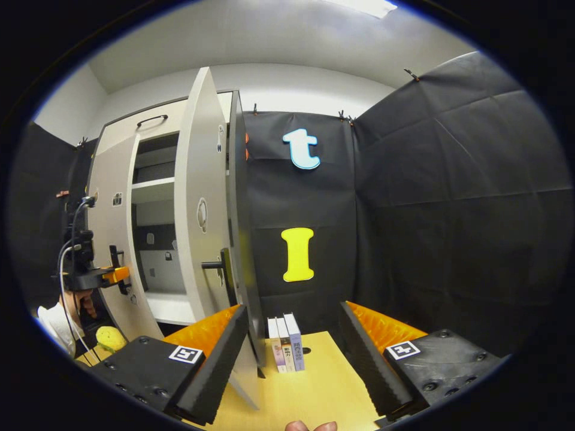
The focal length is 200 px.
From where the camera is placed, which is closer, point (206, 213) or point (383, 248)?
point (206, 213)

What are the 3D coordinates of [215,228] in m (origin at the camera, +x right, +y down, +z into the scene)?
(-0.092, 0.019, 0.233)

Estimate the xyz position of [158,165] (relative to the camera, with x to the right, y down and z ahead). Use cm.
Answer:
(-41.7, -18.6, 50.1)

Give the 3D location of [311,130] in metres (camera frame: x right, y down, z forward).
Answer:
(0.113, -0.456, 0.827)

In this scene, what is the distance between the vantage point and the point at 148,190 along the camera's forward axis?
357 mm

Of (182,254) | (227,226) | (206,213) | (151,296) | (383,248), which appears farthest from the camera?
(383,248)

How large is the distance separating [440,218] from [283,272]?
0.610 metres

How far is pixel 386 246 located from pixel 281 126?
0.732 metres

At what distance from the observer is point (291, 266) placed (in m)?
0.754

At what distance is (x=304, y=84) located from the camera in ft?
2.945

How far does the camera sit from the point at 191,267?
14.0 centimetres

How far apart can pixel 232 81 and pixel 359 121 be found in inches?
31.05

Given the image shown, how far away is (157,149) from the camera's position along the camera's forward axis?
38.0 cm

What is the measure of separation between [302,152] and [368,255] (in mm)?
584

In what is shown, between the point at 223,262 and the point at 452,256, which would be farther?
the point at 452,256

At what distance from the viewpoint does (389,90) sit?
3.544 feet

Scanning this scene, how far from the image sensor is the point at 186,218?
14.2 centimetres

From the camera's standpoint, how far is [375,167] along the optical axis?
2.376 feet

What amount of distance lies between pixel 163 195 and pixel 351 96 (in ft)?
3.940

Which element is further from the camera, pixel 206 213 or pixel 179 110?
pixel 179 110

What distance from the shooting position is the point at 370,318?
3.89 inches

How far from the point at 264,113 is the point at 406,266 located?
93.4 centimetres

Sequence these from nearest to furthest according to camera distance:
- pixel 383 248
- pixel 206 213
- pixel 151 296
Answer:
pixel 206 213
pixel 151 296
pixel 383 248
